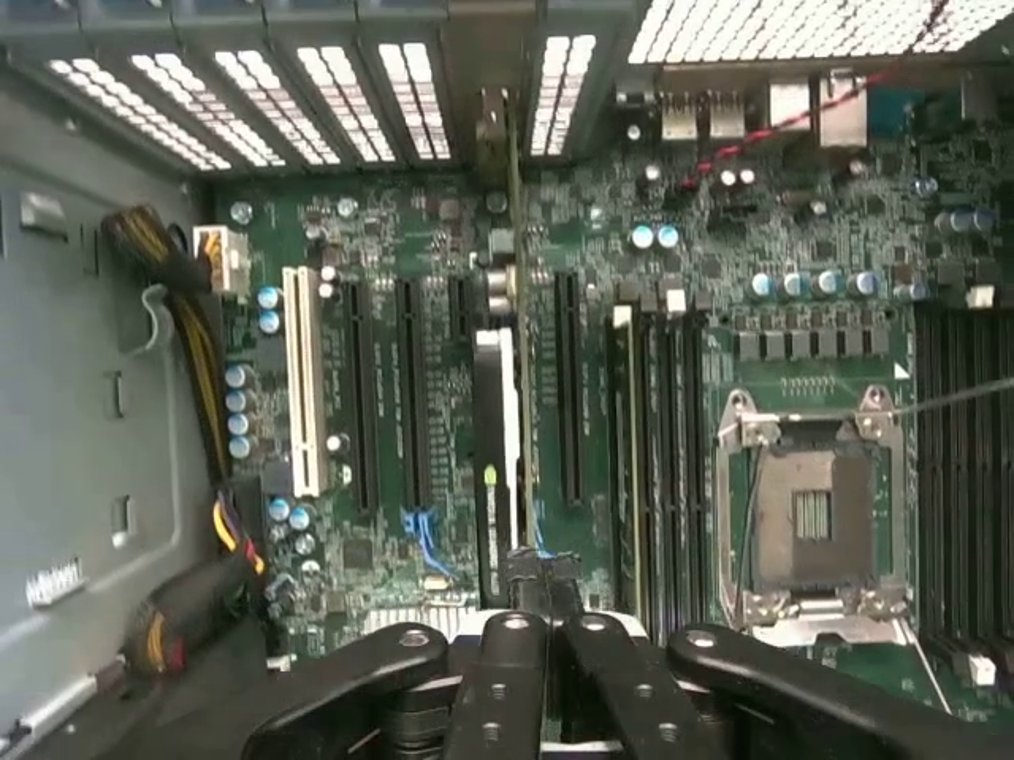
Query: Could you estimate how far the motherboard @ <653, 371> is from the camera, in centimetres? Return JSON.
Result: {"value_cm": 24.5}
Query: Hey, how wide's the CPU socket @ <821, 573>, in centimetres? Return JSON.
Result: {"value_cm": 7.7}
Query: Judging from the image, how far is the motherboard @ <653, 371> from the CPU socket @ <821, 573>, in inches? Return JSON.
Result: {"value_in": 4.2}
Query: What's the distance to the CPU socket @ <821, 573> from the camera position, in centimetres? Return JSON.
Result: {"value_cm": 24.8}
